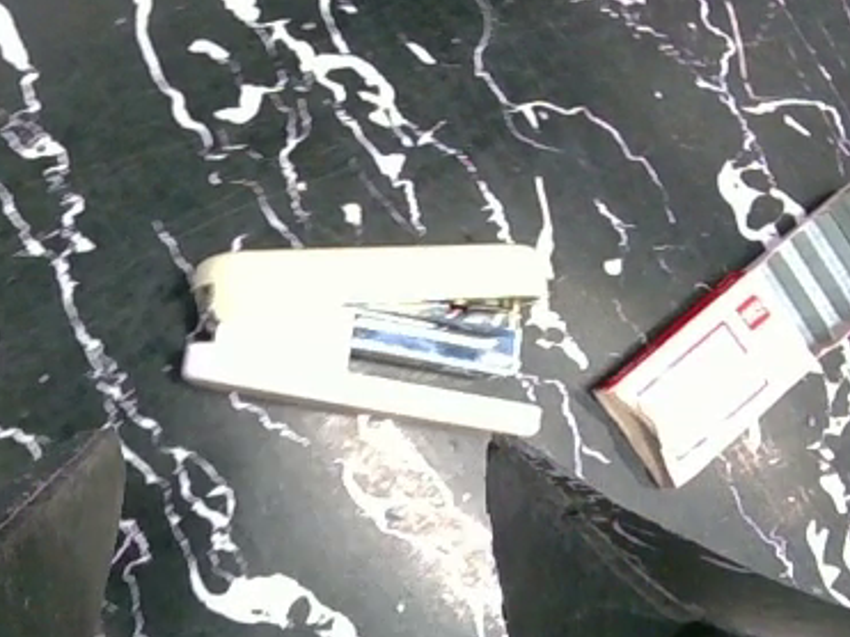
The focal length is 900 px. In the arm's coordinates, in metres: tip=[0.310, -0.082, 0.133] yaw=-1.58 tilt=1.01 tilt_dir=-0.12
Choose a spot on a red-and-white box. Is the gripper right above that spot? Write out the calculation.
Red-and-white box: at (754, 360)
Going straight down, the gripper lands at: (232, 455)
Gap right in the picture ≈ 0.170 m
Gap up in the picture ≈ 0.032 m
Picture right, in the arm's axes = (cos(yaw), sin(yaw)) = (cos(-1.58), sin(-1.58)) = (-0.009, -1.000)
Picture up, in the arm's axes = (-sin(yaw), cos(yaw)) = (1.000, -0.009)
Move = gap right · picture right + gap up · picture up = 0.170 · (-0.009, -1.000) + 0.032 · (1.000, -0.009) = (0.030, -0.170) m
Goal = tip + move = (0.310, -0.082) + (0.030, -0.170) = (0.340, -0.252) m
Distance to move = √(0.030² + (-0.170)²) = 0.173 m
Lined up (within 0.02 m)? 0.173 ≥ 0.02, so no
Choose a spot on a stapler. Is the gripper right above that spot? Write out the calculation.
Stapler: at (365, 337)
Going straight down, the gripper lands at: (232, 455)
Gap right in the picture ≈ 0.035 m
Gap up in the picture ≈ 0.033 m
Picture right, in the arm's axes = (cos(yaw), sin(yaw)) = (cos(-1.58), sin(-1.58)) = (-0.009, -1.000)
Picture up, in the arm's axes = (-sin(yaw), cos(yaw)) = (1.000, -0.009)
Move = gap right · picture right + gap up · picture up = 0.035 · (-0.009, -1.000) + 0.033 · (1.000, -0.009) = (0.033, -0.035) m
Goal = tip + move = (0.310, -0.082) + (0.033, -0.035) = (0.343, -0.117) m
Distance to move = √(0.033² + (-0.035)²) = 0.048 m
Lined up (within 0.02 m)? 0.048 ≥ 0.02, so no
